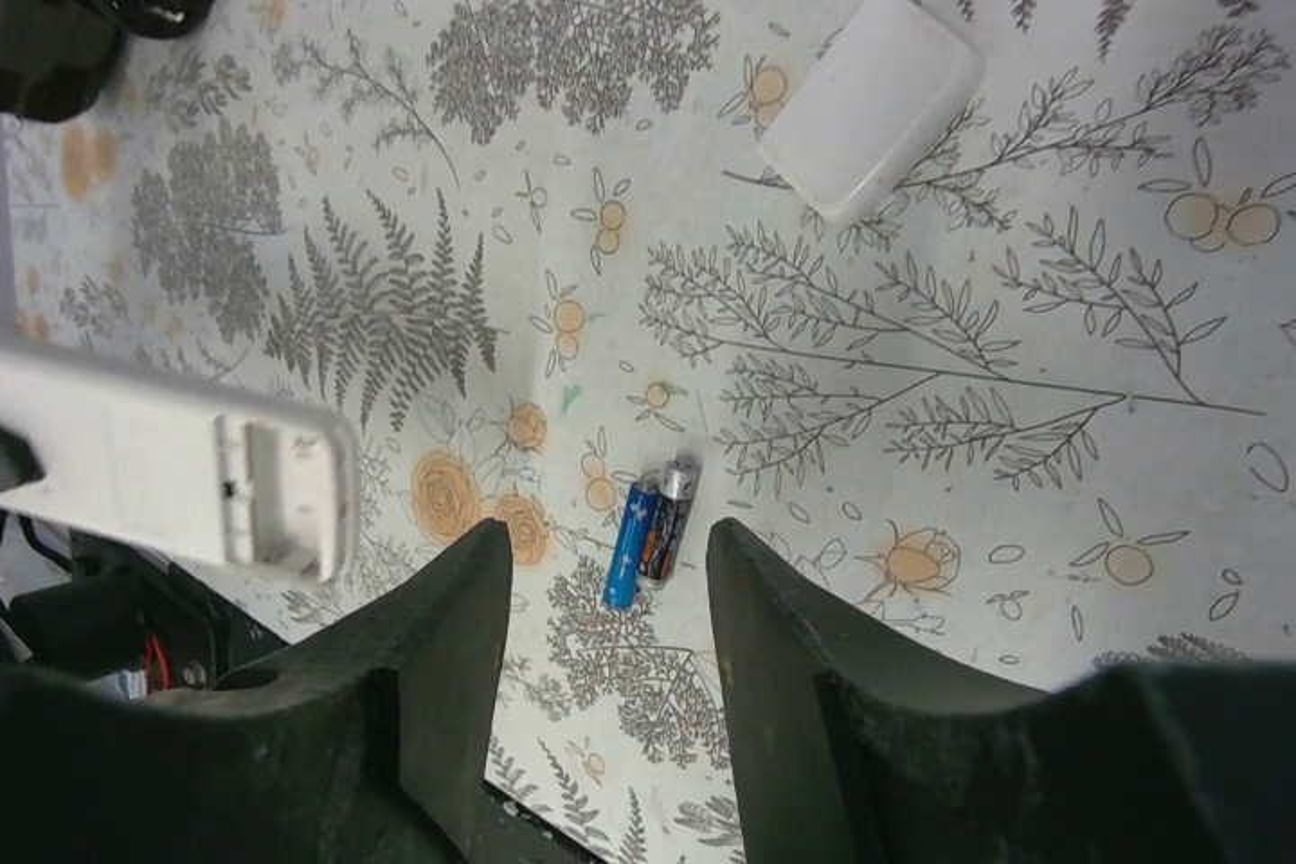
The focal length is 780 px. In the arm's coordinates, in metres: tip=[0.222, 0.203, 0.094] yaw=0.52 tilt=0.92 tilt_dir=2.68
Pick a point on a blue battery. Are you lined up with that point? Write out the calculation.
Blue battery: pixel (645, 490)
Spot straight below the gripper: (801, 465)
Error right in the image: about -0.049 m
Error up in the image: about -0.012 m
Image right, in the arm's axes = (cos(yaw), sin(yaw)) = (cos(0.52), sin(0.52)) = (0.868, 0.497)
Image up, in the arm's axes = (-sin(yaw), cos(yaw)) = (-0.497, 0.868)
Move = error right * image right + error up * image up = -0.049 * (0.868, 0.497) + (-0.012) * (-0.497, 0.868) = (-0.037, -0.035) m
Target = tip + move = (0.222, 0.203) + (-0.037, -0.035) = (0.185, 0.168) m
Distance to move = sqrt((-0.037)^2 + (-0.035)^2) = 0.051 m
Lined up (within 0.02 m)? 0.051 >= 0.02, so no
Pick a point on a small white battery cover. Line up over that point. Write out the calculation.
Small white battery cover: pixel (888, 89)
Spot straight below the gripper: (801, 465)
Error right in the image: about 0.022 m
Error up in the image: about 0.095 m
Image right, in the arm's axes = (cos(yaw), sin(yaw)) = (cos(0.52), sin(0.52)) = (0.868, 0.497)
Image up, in the arm's axes = (-sin(yaw), cos(yaw)) = (-0.497, 0.868)
Move = error right * image right + error up * image up = 0.022 * (0.868, 0.497) + 0.095 * (-0.497, 0.868) = (-0.028, 0.093) m
Target = tip + move = (0.222, 0.203) + (-0.028, 0.093) = (0.194, 0.296) m
Distance to move = sqrt((-0.028)^2 + 0.093^2) = 0.097 m
Lined up already (within 0.02 m)? 0.097 >= 0.02, so no
